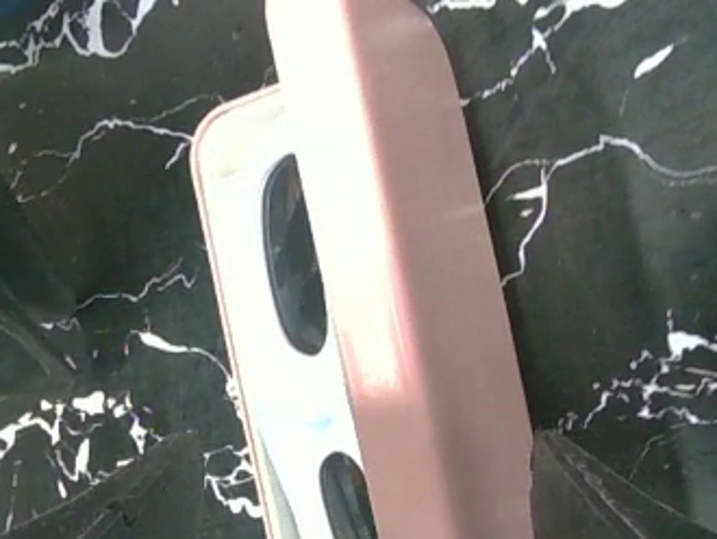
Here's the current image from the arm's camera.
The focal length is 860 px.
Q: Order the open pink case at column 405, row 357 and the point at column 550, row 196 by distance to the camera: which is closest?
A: The open pink case at column 405, row 357.
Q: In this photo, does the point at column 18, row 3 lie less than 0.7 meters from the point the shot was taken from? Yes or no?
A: Yes.
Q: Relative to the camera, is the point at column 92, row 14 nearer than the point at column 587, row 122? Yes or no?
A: No.
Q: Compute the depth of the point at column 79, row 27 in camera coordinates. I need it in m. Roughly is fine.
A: Roughly 0.29 meters.
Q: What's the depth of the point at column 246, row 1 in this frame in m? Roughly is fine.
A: Roughly 0.26 meters.
